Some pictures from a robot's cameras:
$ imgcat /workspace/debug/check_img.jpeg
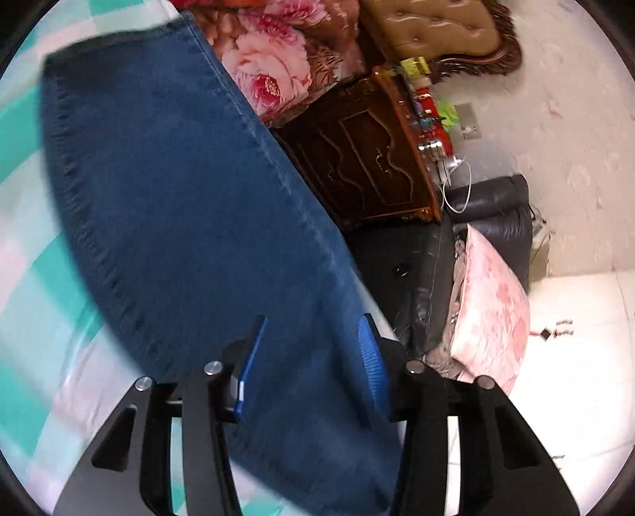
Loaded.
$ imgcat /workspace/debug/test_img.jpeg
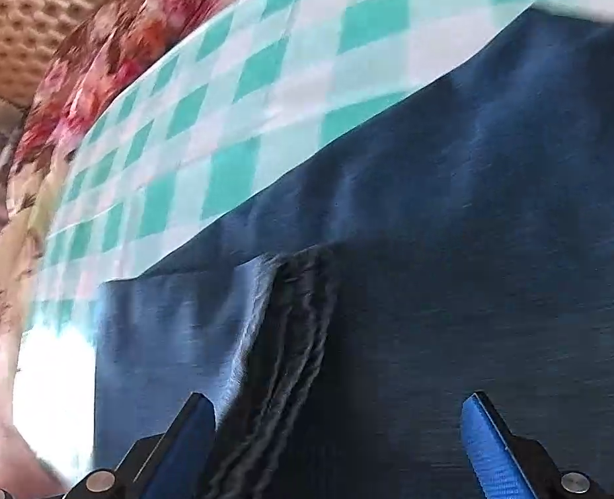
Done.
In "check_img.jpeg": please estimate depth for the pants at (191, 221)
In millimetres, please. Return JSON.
{"answer_mm": 137}
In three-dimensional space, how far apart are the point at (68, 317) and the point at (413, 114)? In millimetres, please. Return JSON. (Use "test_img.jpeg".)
{"answer_mm": 489}
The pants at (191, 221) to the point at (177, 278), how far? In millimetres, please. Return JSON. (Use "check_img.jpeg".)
{"answer_mm": 36}
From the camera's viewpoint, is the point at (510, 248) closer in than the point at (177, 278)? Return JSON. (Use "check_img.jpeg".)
{"answer": false}
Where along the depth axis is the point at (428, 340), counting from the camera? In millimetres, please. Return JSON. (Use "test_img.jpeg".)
{"answer_mm": 160}
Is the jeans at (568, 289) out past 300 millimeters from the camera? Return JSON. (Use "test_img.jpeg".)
{"answer": false}
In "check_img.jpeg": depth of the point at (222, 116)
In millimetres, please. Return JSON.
{"answer_mm": 154}
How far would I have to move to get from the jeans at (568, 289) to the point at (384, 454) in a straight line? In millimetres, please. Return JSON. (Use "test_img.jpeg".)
{"answer_mm": 101}
